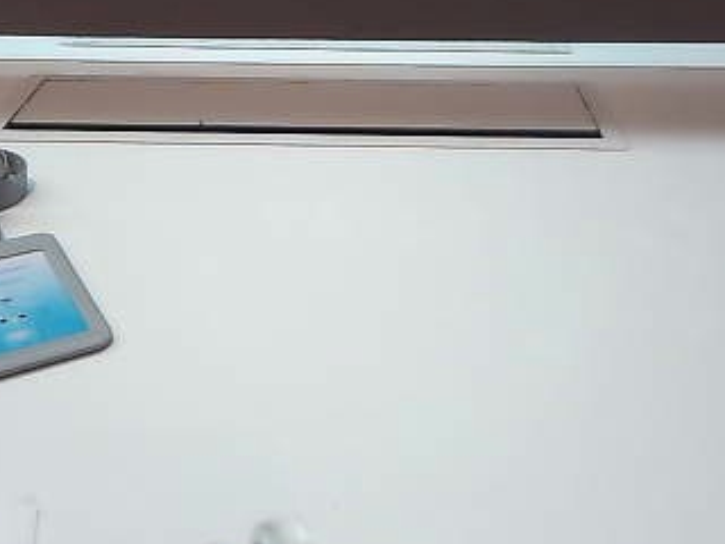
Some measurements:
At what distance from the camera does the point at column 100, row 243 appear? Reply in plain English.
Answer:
Maybe 51 cm.
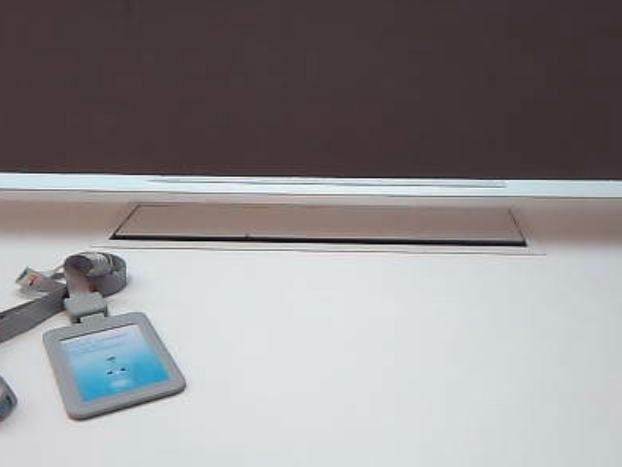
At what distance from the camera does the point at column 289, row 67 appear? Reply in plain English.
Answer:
Maybe 70 cm.
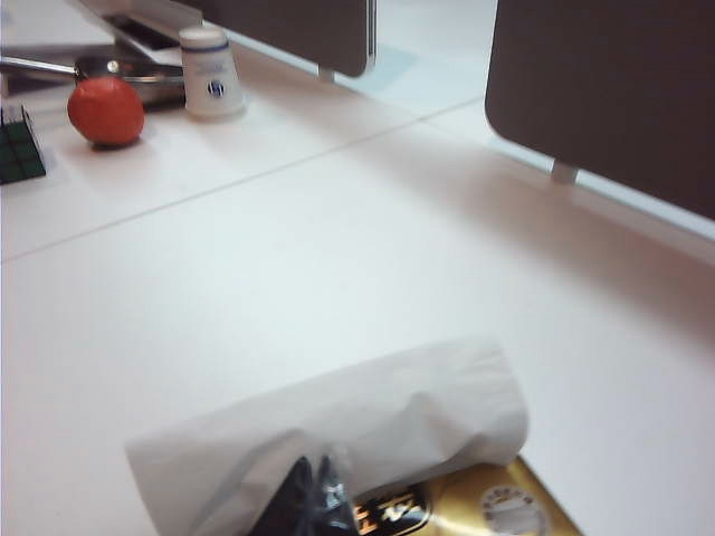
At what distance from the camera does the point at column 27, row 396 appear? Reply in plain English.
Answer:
Maybe 29 cm.
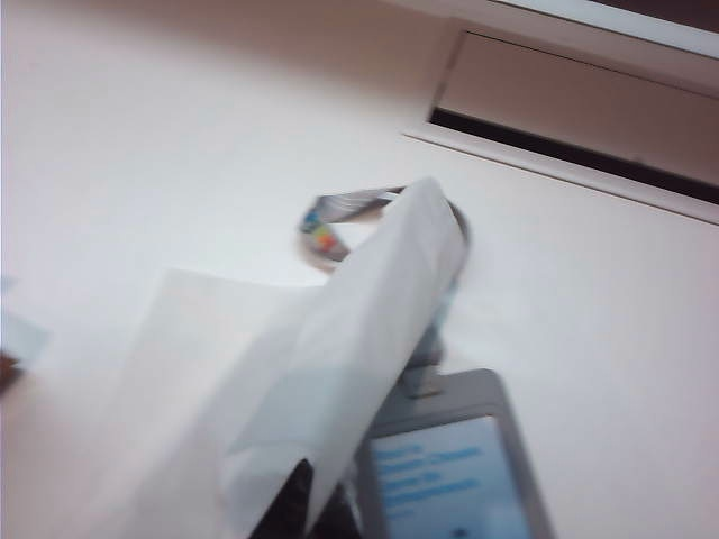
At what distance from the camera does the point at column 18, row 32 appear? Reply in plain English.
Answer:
Maybe 32 cm.
